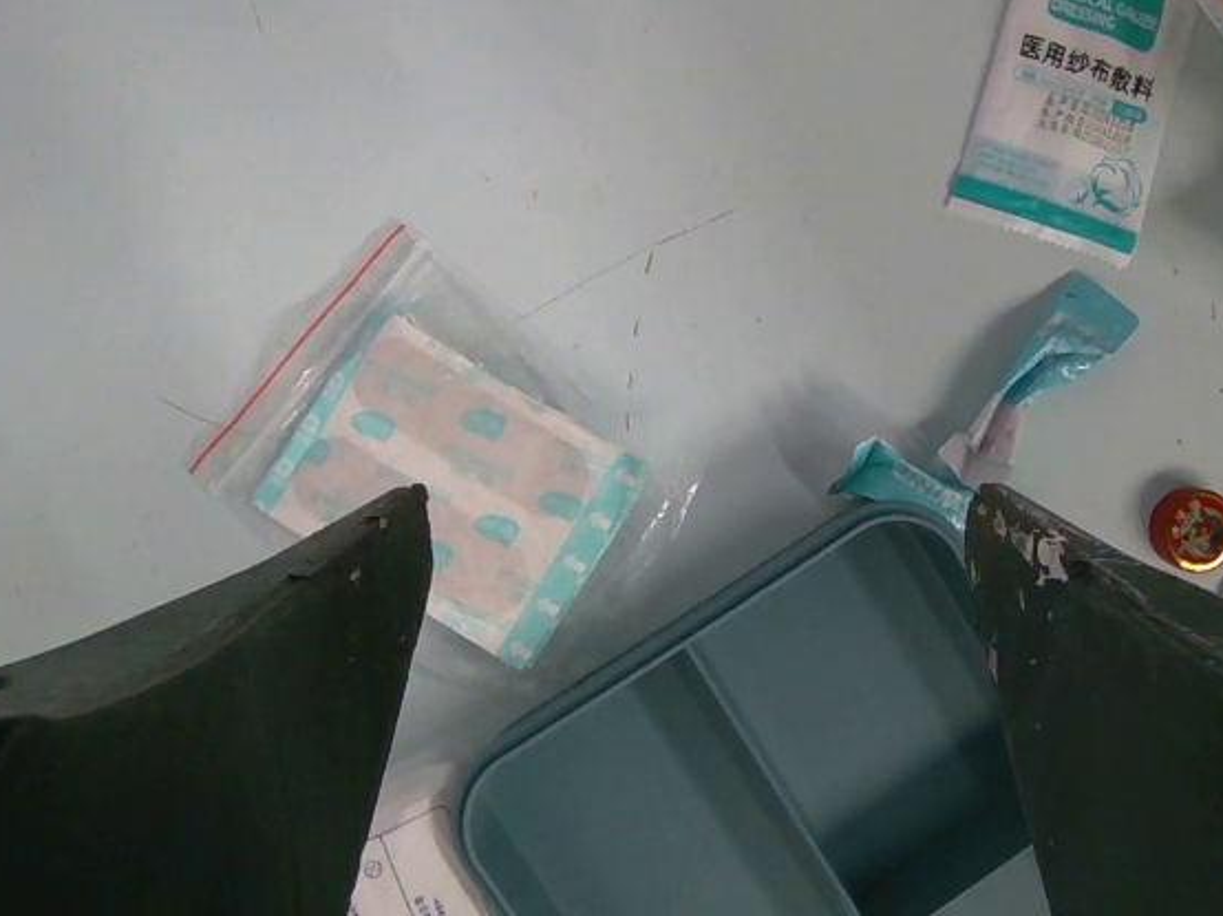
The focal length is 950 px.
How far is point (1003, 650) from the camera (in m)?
0.130
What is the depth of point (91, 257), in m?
0.258
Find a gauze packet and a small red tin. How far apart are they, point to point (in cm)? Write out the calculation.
Gauze packet: pixel (1069, 78), depth ~ 28.7 cm
Small red tin: pixel (1193, 519), depth ~ 28.8 cm
Offset in the image plane ~ 13.9 cm
Depth offset = 28.8 - 28.7 = 0.1 cm
Total distance = sqrt(offset in the image plane**2 + depth offset**2) = sqrt(13.9**2 + 0.1**2) = 13.9 cm
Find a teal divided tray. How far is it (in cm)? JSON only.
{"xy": [800, 740], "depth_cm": 28.0}
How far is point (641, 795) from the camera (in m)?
0.275
